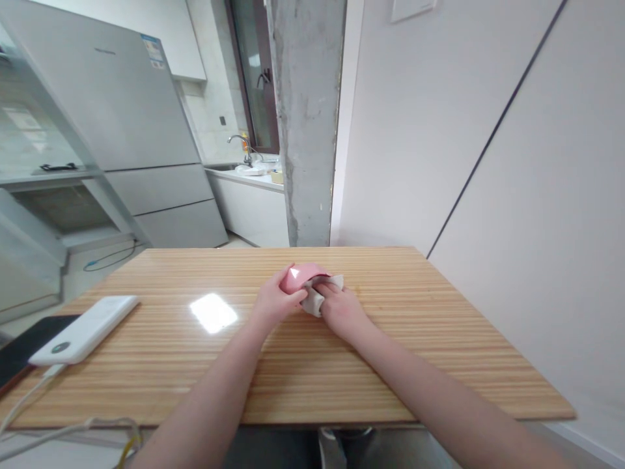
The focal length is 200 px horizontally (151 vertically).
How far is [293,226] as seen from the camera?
0.989 m

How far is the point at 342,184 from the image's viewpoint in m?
0.734

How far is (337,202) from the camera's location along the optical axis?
2.581ft

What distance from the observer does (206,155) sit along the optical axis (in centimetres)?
227.9

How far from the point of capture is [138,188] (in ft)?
4.089

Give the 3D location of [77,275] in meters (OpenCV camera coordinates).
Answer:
(-1.988, 0.463, 1.677)

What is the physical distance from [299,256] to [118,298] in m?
0.425

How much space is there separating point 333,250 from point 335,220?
0.841 feet

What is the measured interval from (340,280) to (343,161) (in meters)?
0.530

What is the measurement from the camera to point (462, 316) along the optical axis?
1.329 ft

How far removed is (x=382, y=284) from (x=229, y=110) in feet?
7.659

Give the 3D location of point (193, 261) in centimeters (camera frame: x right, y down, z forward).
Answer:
(-34.6, 10.5, 58.3)

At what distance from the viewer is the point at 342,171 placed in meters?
0.708

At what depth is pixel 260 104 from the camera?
1682mm

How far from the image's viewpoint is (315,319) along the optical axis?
0.379 metres

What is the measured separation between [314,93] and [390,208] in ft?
1.761

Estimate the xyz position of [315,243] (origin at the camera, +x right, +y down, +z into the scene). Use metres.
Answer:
(0.013, 0.057, 0.938)
